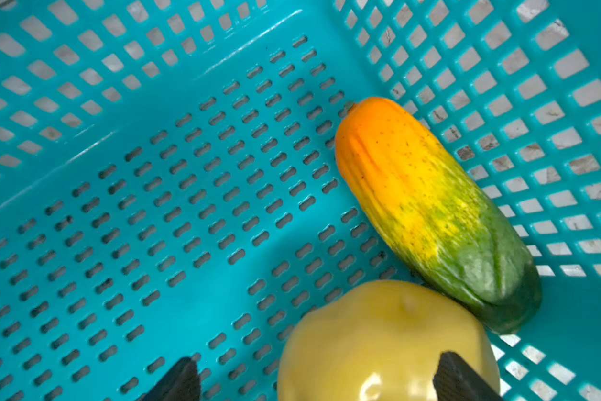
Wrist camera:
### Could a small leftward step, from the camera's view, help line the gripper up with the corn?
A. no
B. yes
A

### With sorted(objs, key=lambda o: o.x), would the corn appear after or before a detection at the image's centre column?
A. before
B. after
B

